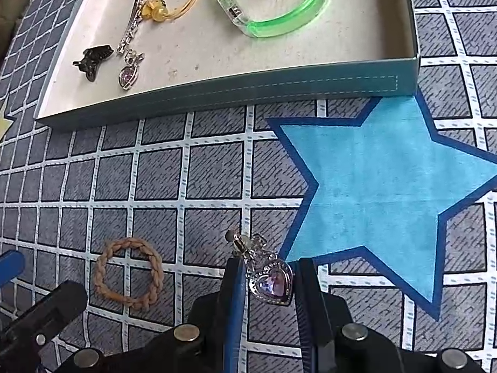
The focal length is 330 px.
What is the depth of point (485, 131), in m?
0.145
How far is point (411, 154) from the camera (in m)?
0.158
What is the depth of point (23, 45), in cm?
36.9
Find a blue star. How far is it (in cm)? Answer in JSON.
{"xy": [385, 179], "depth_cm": 16.0}
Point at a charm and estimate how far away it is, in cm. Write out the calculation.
Pixel: (268, 274)
Edge pixels: (251, 237), (282, 305)
Size in the image = sqrt((282 - 251)^2 + (305 - 237)^2) = 75 px
True size ≈ 3.1 cm
Distance from the camera = focal length * true size / size in the image = 330 * 3.1 / 75 = 13.6 cm
